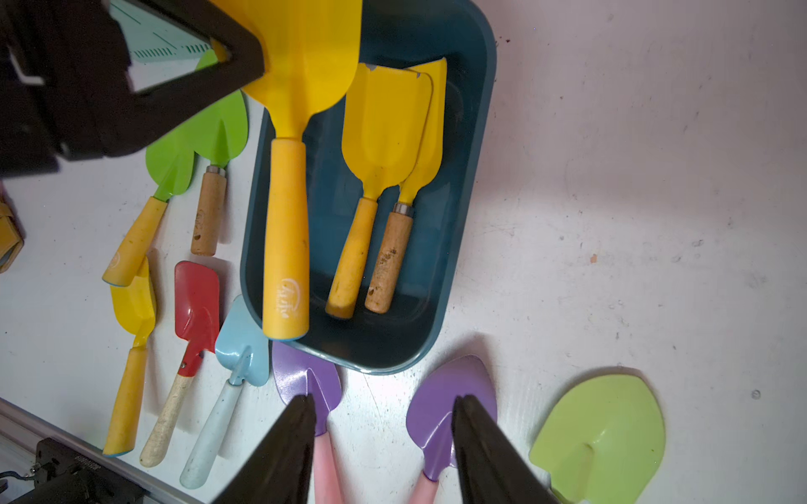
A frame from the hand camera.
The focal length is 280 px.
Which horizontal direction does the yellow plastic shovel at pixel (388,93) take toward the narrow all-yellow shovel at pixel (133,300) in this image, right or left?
left
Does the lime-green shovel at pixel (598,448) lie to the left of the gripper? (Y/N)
N
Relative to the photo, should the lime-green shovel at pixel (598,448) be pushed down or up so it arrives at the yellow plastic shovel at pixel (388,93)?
up
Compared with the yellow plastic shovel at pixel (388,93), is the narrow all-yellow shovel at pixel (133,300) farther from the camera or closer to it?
farther
